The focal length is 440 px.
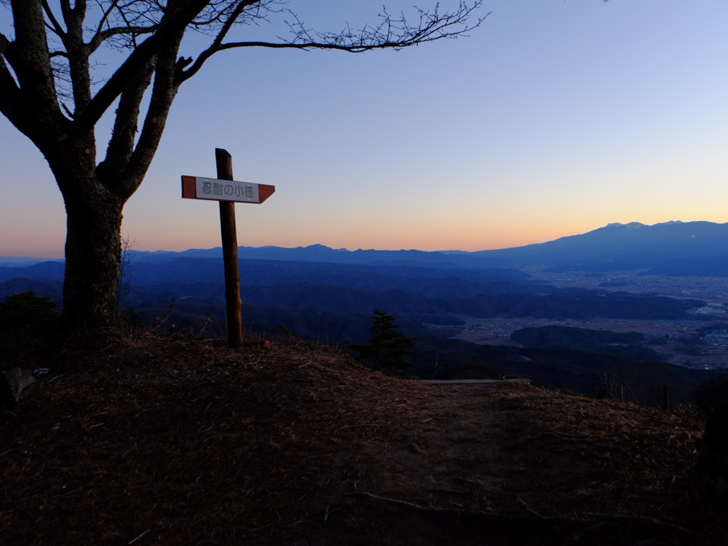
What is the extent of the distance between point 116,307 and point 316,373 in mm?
2798

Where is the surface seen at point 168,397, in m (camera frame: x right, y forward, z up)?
(-1.98, 4.44, -1.26)

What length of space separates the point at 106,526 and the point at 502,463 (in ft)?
8.66

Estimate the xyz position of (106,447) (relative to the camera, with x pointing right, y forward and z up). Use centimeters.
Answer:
(-213, 363, -145)

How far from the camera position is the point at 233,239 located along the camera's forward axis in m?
6.20

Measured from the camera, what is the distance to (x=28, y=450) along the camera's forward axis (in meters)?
3.55

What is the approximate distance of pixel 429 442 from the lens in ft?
12.1

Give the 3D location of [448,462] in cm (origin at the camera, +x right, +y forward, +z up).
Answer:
(63, 331, -143)

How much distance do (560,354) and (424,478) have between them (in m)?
69.5

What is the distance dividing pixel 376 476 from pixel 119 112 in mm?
5708

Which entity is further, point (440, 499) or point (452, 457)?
point (452, 457)

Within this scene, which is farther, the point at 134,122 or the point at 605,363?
the point at 605,363

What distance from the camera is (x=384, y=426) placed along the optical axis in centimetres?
401

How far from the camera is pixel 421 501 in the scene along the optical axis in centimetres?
280

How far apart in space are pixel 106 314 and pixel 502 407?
4846 millimetres

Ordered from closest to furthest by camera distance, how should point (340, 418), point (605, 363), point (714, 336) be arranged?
point (340, 418)
point (605, 363)
point (714, 336)

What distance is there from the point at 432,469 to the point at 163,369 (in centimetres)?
340

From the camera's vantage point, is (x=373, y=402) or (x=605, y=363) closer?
(x=373, y=402)

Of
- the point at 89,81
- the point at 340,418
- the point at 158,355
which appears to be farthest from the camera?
the point at 89,81

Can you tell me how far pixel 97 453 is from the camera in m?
3.54

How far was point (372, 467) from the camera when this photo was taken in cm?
325

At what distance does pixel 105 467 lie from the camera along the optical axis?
3346 mm

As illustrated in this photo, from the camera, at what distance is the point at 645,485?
101 inches
